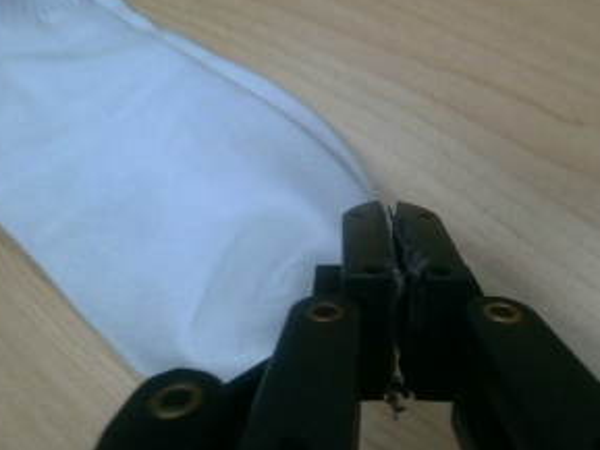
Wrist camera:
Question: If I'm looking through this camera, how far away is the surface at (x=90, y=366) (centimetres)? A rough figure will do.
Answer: 14 centimetres, roughly.

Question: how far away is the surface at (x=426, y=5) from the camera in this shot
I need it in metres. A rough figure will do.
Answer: Maybe 0.16 metres.

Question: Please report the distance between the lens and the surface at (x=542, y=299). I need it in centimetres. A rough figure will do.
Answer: Looks like 12 centimetres.

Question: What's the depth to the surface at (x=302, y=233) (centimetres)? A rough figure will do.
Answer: The depth is 12 centimetres.

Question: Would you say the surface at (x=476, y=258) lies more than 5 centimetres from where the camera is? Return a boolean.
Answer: True

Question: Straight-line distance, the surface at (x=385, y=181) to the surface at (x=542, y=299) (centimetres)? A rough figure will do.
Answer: About 6 centimetres apart.

